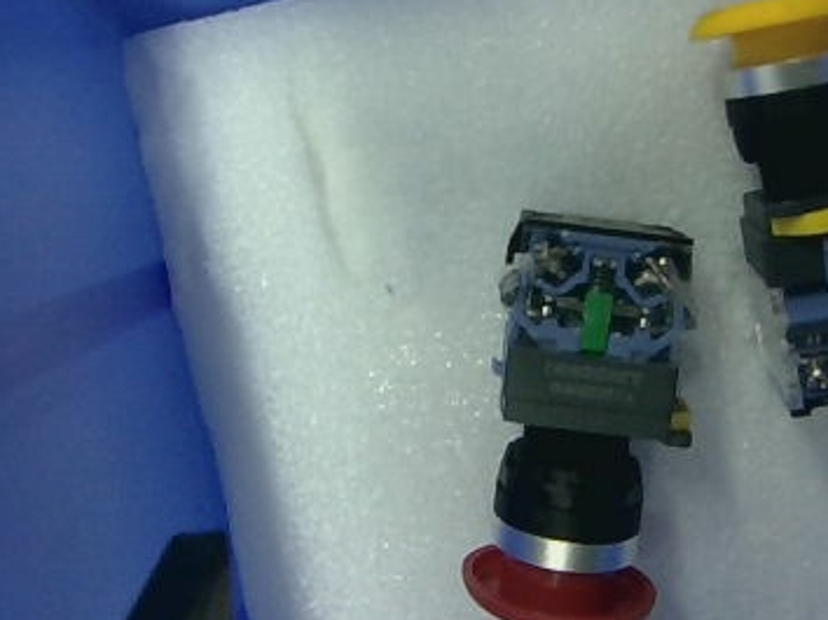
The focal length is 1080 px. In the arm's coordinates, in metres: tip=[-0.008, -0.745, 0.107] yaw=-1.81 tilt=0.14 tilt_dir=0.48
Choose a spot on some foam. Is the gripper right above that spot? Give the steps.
Foam: pixel (352, 143)
Where the gripper would land: (560, 461)
Error right in the picture ≈ -0.046 m
Error up in the picture ≈ 0.063 m
Picture right, in the arm's axes = (cos(yaw), sin(yaw)) = (cos(-1.81), sin(-1.81)) = (-0.237, -0.972)
Picture up, in the arm's axes = (-sin(yaw), cos(yaw)) = (0.972, -0.237)
Move = error right * picture right + error up * picture up = -0.046 * (-0.237, -0.972) + 0.063 * (0.972, -0.237) = (0.072, 0.030) m
Target = tip + move = (-0.008, -0.745) + (0.072, 0.030) = (0.064, -0.715) m
Distance to move = sqrt(0.072^2 + 0.030^2) = 0.078 m
Lined up (within 0.02 m)? 0.078 >= 0.02, so no
